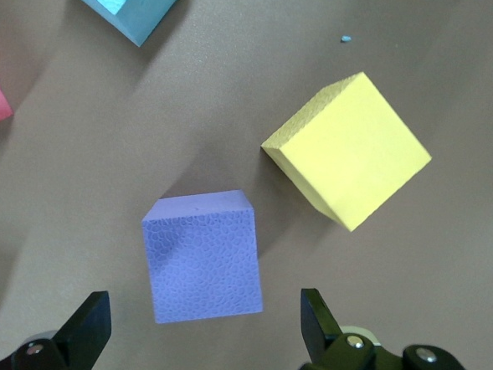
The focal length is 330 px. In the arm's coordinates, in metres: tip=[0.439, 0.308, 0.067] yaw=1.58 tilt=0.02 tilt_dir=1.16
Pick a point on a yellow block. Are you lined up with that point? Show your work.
Yellow block: at (346, 150)
Spot straight below the gripper: (206, 282)
Offset right in the image ~ 0.076 m
Offset up in the image ~ 0.071 m
Image right, in the arm's axes = (cos(yaw), sin(yaw)) = (cos(1.58), sin(1.58)) = (-0.009, 1.000)
Image up, in the arm's axes = (-sin(yaw), cos(yaw)) = (-1.000, -0.009)
Move = offset right * image right + offset up * image up = 0.076 * (-0.009, 1.000) + 0.071 * (-1.000, -0.009) = (-0.072, 0.075) m
Goal = tip + move = (0.439, 0.308) + (-0.072, 0.075) = (0.367, 0.383) m
Length of the move = sqrt((-0.072)**2 + 0.075**2) = 0.104 m
Lined up (within 0.02 m)? 0.104 >= 0.02, so no
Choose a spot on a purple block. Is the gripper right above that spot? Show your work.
Purple block: at (200, 238)
Spot straight below the gripper: (206, 282)
Offset right in the image ~ -0.003 m
Offset up in the image ~ 0.025 m
Image right, in the arm's axes = (cos(yaw), sin(yaw)) = (cos(1.58), sin(1.58)) = (-0.009, 1.000)
Image up, in the arm's axes = (-sin(yaw), cos(yaw)) = (-1.000, -0.009)
Move = offset right * image right + offset up * image up = -0.003 * (-0.009, 1.000) + 0.025 * (-1.000, -0.009) = (-0.025, -0.003) m
Goal = tip + move = (0.439, 0.308) + (-0.025, -0.003) = (0.414, 0.305) m
Length of the move = sqrt((-0.025)**2 + (-0.003)**2) = 0.025 m
Lined up (within 0.02 m)? 0.025 >= 0.02, so no
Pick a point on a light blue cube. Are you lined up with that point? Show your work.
Light blue cube: at (133, 2)
Spot straight below the gripper: (206, 282)
Offset right in the image ~ -0.034 m
Offset up in the image ~ 0.148 m
Image right, in the arm's axes = (cos(yaw), sin(yaw)) = (cos(1.58), sin(1.58)) = (-0.009, 1.000)
Image up, in the arm's axes = (-sin(yaw), cos(yaw)) = (-1.000, -0.009)
Move = offset right * image right + offset up * image up = -0.034 * (-0.009, 1.000) + 0.148 * (-1.000, -0.009) = (-0.148, -0.035) m
Goal = tip + move = (0.439, 0.308) + (-0.148, -0.035) = (0.291, 0.273) m
Length of the move = sqrt((-0.148)**2 + (-0.035)**2) = 0.152 m
Lined up (within 0.02 m)? 0.152 >= 0.02, so no
